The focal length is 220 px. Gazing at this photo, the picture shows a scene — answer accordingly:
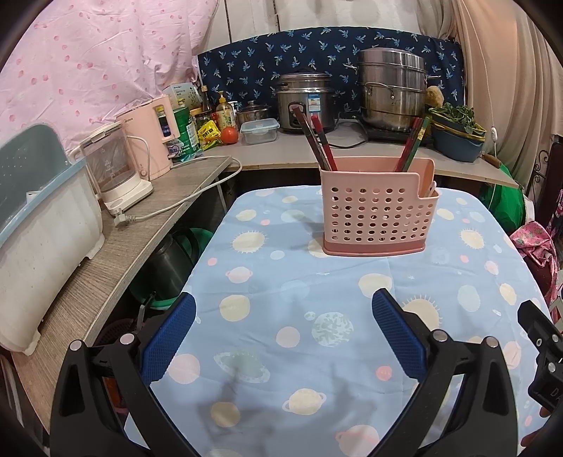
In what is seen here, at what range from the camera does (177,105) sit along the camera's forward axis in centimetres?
75.2

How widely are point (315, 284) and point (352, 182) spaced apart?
0.153m

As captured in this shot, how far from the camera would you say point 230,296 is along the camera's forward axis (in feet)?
1.004

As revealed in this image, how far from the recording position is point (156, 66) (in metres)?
0.643

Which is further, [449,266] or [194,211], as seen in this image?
[194,211]

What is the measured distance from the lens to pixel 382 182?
256 mm

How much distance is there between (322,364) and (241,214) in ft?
1.168

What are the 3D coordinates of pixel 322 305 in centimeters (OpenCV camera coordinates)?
(5.4, 10.4, 27.5)

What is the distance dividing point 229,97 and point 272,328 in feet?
3.960

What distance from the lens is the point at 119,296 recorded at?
249 mm

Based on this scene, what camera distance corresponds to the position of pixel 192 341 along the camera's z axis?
0.248 meters

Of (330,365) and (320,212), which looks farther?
(320,212)

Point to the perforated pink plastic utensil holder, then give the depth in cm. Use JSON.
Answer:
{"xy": [378, 207], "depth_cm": 28.1}

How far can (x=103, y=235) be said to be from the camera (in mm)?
353

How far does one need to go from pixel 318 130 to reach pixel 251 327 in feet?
0.836

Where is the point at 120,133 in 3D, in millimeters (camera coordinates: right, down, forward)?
(-426, -249, 411)

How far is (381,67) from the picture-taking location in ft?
1.740

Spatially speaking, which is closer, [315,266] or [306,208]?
[315,266]
